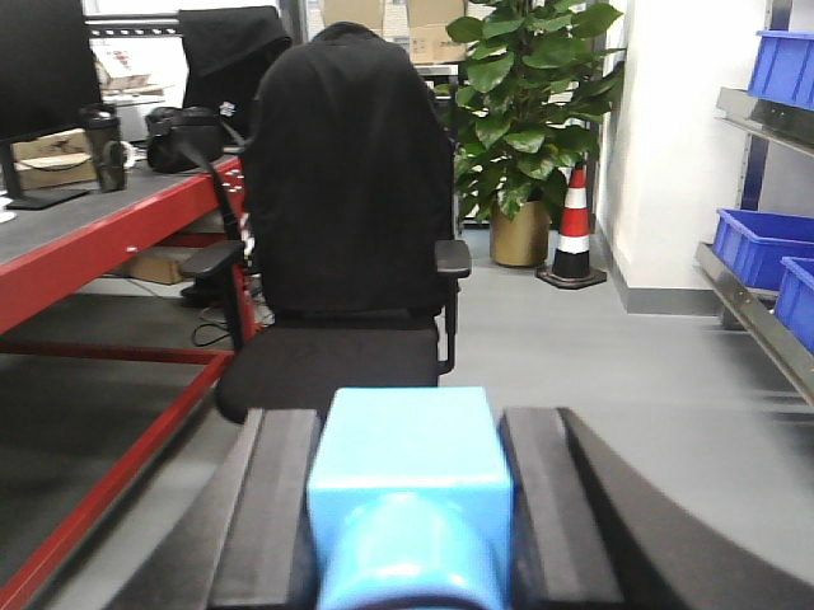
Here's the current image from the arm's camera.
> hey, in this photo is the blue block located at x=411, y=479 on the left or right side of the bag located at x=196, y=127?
Right.
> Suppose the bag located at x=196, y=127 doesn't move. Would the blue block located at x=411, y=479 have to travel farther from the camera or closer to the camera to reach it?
Farther.
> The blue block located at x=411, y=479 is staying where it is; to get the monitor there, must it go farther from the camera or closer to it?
Closer.
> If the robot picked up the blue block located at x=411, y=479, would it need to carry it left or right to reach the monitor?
Left.
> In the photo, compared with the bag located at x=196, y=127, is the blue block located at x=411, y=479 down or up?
Down.
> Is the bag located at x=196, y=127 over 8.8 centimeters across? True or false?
True.
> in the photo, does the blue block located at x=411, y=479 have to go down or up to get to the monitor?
Up.
